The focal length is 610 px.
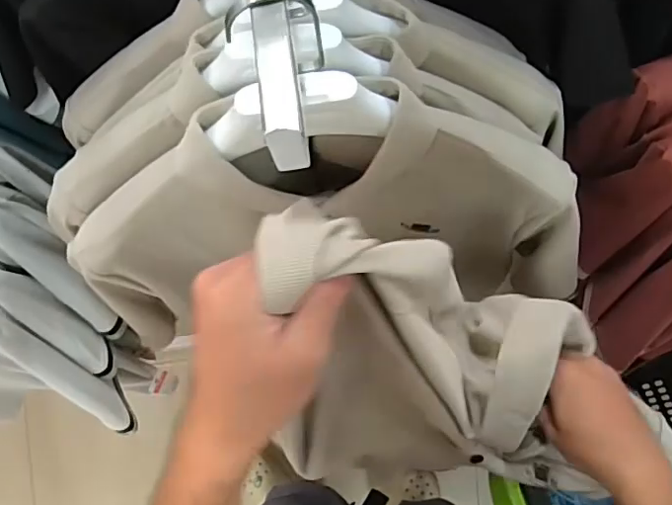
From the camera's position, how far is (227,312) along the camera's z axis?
0.906ft

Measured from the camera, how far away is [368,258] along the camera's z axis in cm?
28.7

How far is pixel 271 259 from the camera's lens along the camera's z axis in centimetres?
27.8

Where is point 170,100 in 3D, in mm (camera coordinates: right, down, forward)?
(-123, -123, 450)

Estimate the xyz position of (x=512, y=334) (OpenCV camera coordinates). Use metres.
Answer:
(0.114, 0.049, 0.379)

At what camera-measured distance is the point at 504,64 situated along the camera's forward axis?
0.489m

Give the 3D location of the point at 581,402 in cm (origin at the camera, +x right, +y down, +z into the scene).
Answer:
(18.6, 10.0, 41.6)

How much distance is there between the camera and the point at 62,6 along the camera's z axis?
439mm

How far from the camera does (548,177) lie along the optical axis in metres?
0.484

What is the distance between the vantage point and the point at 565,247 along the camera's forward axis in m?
0.587

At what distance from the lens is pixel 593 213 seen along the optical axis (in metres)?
0.585

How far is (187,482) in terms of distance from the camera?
297 millimetres
